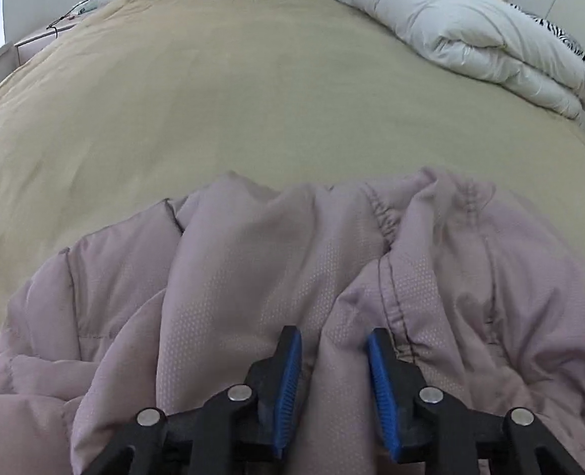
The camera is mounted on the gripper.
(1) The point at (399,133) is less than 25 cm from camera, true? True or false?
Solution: false
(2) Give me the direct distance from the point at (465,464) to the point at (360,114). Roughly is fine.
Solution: approx. 34 cm
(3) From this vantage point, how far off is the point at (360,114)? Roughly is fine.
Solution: approx. 33 cm
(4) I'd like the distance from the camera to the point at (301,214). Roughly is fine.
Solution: approx. 14 cm
